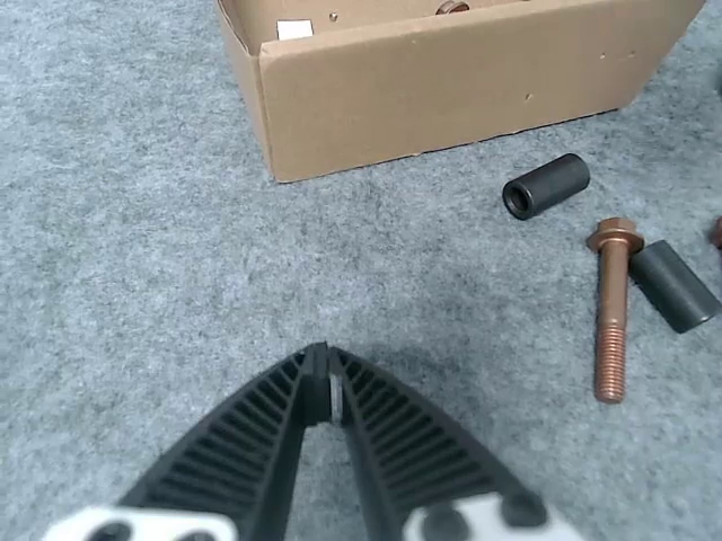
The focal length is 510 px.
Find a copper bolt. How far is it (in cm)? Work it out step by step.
Pixel: (615, 239)
Edge pixels: (615, 218), (615, 402)
Size in the image = 402 − 218 = 184 px
Real size ≈ 6.9 cm
Distance = focal length × real size ÷ size in the image = 510 × 6.9 ÷ 184 = 19.1 cm
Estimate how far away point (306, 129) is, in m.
0.195
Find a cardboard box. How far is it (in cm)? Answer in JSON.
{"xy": [392, 79], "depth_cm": 18.5}
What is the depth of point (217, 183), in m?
0.217
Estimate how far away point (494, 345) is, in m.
0.190
